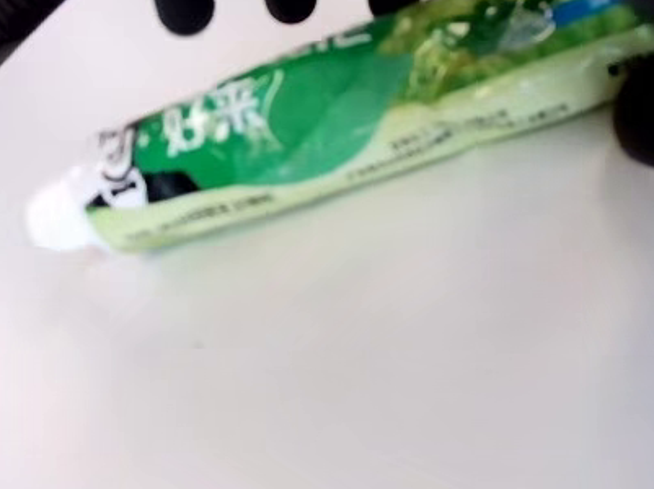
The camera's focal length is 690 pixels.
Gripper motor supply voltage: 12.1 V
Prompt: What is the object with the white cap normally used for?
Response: Cleaning teeth.

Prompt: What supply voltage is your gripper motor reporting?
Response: 12.1 V

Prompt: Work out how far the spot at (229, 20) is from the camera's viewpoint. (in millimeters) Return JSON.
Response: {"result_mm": 245}

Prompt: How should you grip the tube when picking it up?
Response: Gently, without squeezing it hard.

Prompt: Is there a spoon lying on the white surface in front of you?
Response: No, there isn't.

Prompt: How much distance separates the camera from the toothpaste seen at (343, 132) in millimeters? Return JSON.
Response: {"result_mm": 131}

